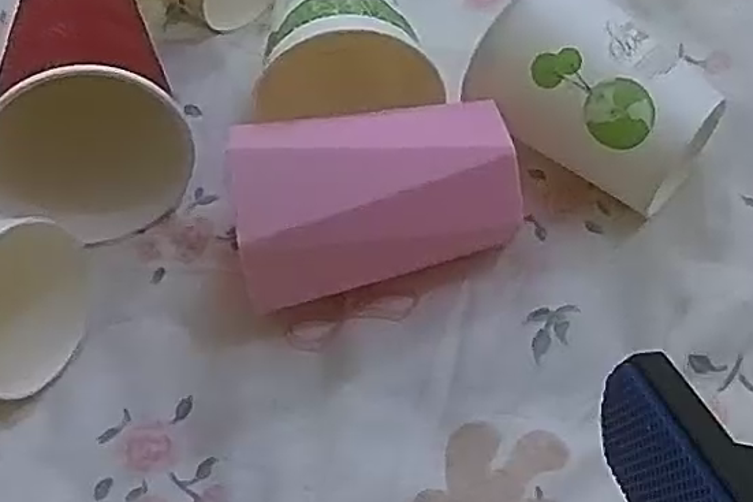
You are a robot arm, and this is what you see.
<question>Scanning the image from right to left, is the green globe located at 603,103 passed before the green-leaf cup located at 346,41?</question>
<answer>yes</answer>
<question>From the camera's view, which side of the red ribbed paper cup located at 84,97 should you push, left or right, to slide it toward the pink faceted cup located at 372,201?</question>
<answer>left</answer>
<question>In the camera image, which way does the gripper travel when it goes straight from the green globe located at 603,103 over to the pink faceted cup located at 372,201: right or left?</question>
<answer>left</answer>
